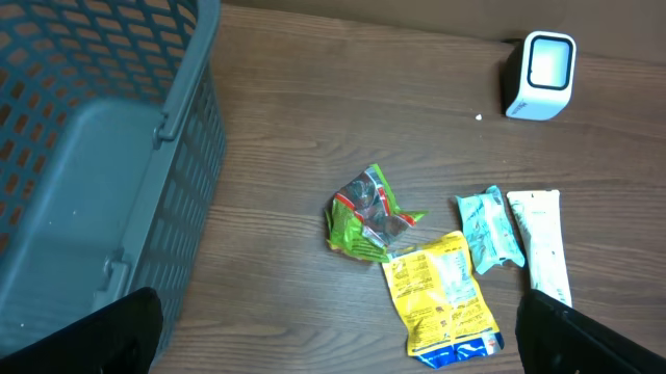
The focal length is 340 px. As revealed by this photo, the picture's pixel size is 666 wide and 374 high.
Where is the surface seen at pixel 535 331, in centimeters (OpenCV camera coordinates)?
(4.8, 3.4, 8.0)

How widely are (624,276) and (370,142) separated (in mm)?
460

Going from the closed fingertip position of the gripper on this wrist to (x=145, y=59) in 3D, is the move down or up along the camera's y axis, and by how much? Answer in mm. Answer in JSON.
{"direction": "up", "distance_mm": 187}

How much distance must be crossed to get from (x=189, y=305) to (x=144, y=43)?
0.343m

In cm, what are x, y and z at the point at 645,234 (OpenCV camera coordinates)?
(52.0, 7.7, 56.0)

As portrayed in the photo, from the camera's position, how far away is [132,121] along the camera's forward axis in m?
0.499

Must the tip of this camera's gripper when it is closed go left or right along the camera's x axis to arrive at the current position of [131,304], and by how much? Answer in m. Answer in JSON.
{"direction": "left", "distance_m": 0.048}

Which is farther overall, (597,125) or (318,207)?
(597,125)

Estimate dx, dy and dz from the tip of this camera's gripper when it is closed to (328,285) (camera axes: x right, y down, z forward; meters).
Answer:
(-0.009, 0.108, 0.397)

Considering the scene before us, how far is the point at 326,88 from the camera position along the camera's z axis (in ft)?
1.914

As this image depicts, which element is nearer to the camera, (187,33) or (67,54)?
(187,33)

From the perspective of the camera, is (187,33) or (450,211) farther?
(450,211)

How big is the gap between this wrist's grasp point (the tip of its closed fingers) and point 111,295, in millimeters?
178

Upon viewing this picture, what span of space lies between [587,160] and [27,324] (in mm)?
869

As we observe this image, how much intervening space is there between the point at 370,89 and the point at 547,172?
1.102 feet

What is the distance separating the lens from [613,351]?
0.200 feet

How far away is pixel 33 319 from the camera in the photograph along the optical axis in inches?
16.30

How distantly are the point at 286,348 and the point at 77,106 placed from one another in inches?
17.93

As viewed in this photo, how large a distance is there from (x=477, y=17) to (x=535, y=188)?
0.321 meters

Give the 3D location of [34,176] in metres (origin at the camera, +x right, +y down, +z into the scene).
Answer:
(-0.393, -0.016, 0.438)

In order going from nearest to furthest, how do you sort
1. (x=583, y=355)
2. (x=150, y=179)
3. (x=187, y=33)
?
(x=583, y=355), (x=150, y=179), (x=187, y=33)

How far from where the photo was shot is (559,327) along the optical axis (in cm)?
7.3

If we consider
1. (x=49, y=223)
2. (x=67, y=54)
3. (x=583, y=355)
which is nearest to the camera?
(x=583, y=355)

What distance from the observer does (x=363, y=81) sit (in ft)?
1.948

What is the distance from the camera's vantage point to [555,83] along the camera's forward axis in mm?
546

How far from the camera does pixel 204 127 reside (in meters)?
0.356

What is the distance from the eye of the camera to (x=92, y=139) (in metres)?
0.485
